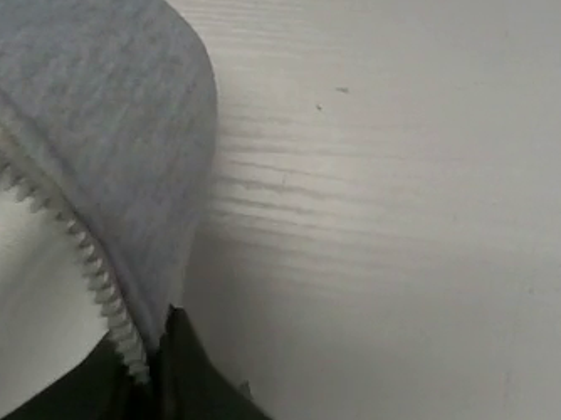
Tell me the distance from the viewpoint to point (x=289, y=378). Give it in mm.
The camera is 225 mm from point (x=289, y=378).
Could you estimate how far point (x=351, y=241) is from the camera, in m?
Looks like 0.229 m.
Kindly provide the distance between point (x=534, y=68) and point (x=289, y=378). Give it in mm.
Roughly 133 mm.
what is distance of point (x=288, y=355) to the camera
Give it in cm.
It's about 22.5 cm away.
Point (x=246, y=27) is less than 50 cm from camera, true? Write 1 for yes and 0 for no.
1
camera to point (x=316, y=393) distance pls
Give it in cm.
Estimated at 22.5 cm.
